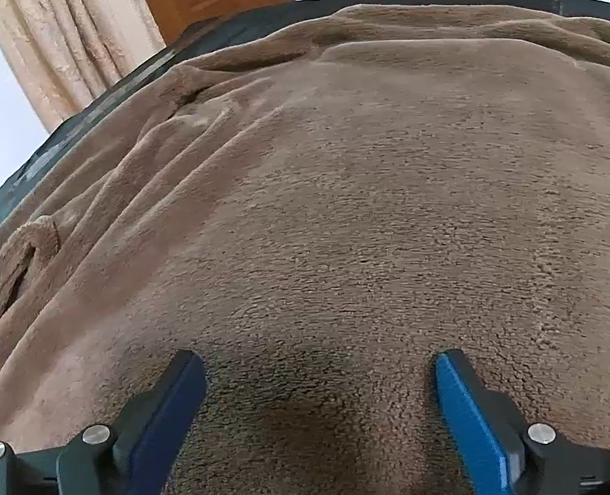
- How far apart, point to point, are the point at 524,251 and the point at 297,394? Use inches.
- 4in
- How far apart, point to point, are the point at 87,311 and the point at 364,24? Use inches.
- 12in
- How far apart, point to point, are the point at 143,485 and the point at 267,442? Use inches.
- 2in
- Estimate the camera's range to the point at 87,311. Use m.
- 0.17m
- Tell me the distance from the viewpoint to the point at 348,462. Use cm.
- 10cm
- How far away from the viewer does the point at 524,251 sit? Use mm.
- 125mm
